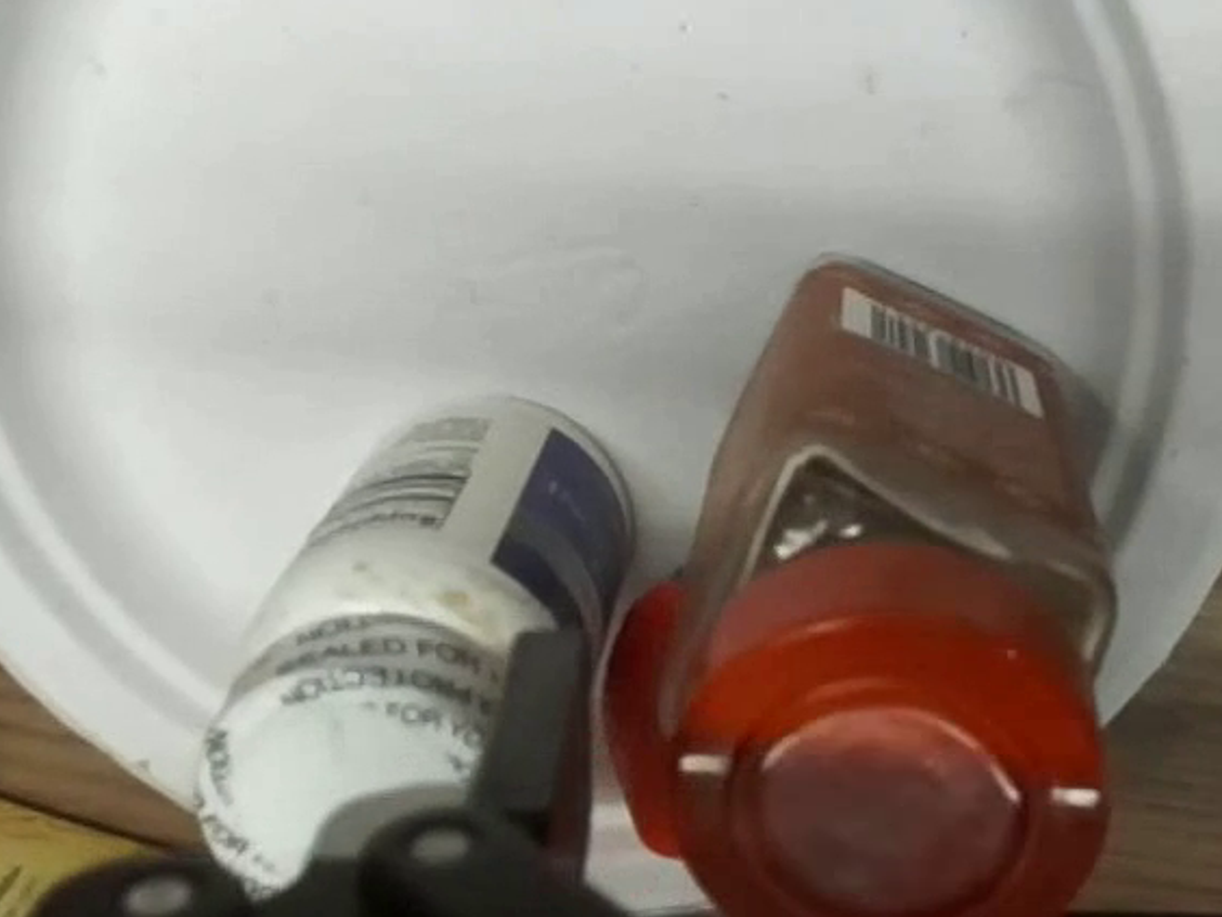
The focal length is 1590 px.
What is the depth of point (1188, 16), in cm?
20.3
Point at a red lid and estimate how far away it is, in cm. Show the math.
Pixel: (880, 759)
Endpoints: (698, 662), (1088, 869)
Size in the image = √((1088 - 698)² + (869 - 662)²) = 442 px
True size ≈ 4.3 cm
Distance = focal length · true size / size in the image = 1590 · 4.3 / 442 = 15.5 cm
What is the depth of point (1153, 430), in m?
0.23
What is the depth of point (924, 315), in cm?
22.0
